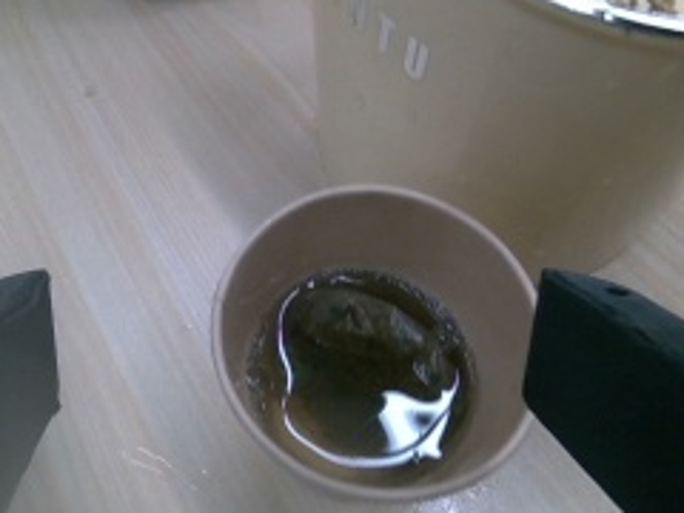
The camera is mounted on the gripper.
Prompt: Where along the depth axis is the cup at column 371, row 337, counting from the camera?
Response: about 174 millimeters

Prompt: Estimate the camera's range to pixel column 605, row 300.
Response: about 90 millimeters

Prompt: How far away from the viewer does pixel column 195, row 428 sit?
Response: about 207 millimeters

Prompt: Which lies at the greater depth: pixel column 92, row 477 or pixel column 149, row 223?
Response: pixel column 149, row 223

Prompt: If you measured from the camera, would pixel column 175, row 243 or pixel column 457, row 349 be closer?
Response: pixel column 457, row 349

